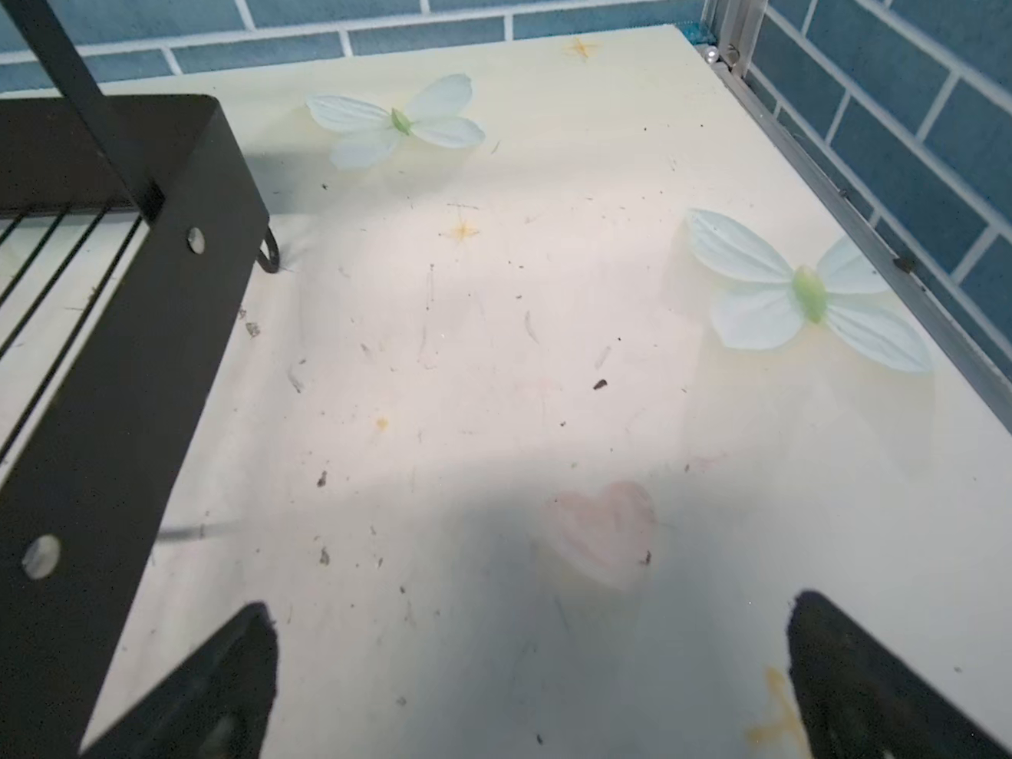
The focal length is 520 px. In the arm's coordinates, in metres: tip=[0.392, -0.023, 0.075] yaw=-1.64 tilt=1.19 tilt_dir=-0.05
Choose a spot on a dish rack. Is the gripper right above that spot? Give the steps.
Dish rack: at (18, 255)
Going straight down, the gripper lands at: (526, 688)
Gap right in the picture ≈ -0.237 m
Gap up in the picture ≈ 0.161 m
Picture right, in the arm's axes = (cos(yaw), sin(yaw)) = (cos(-1.64), sin(-1.64)) = (-0.069, -0.998)
Picture up, in the arm's axes = (-sin(yaw), cos(yaw)) = (0.998, -0.069)
Move = gap right * picture right + gap up * picture up = -0.237 * (-0.069, -0.998) + 0.161 * (0.998, -0.069) = (0.177, 0.225) m
New position = tip + move = (0.392, -0.023) + (0.177, 0.225) = (0.569, 0.202) m
Length of the move = sqrt(0.177^2 + 0.225^2) = 0.286 m
Lined up (within 0.02 m)? 0.286 >= 0.02, so no
